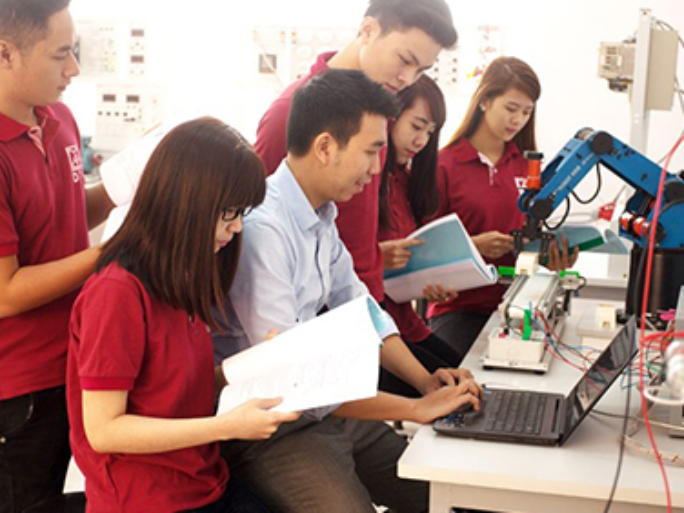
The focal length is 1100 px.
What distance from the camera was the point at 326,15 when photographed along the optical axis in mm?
6096

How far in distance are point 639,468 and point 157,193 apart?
90cm

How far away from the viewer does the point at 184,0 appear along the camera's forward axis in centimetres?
626

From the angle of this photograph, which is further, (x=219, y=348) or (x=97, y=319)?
(x=219, y=348)

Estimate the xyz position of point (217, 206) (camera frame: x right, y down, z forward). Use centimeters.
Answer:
(-20, -8, 180)

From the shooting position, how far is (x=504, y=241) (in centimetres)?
315

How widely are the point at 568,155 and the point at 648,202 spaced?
22 cm

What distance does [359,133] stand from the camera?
2.12 meters

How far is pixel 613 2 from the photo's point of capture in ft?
18.7

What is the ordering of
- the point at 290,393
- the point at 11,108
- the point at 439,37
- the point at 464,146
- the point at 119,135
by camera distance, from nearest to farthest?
1. the point at 290,393
2. the point at 11,108
3. the point at 439,37
4. the point at 464,146
5. the point at 119,135

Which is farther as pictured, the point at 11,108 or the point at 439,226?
the point at 439,226

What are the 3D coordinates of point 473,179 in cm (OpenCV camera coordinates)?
(39, -23, 328)

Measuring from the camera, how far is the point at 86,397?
1.73 meters

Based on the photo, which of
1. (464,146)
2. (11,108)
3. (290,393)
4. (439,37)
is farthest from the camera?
(464,146)

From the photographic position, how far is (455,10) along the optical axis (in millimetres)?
5906

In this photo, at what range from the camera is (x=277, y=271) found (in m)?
2.03

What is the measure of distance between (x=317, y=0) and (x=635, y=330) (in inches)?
171

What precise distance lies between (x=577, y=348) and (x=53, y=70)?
4.42ft

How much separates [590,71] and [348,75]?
3.88m

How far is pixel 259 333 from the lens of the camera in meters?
2.00

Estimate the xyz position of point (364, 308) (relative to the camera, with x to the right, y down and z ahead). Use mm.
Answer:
(37, 83, 1766)

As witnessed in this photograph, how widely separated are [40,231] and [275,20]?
4257mm
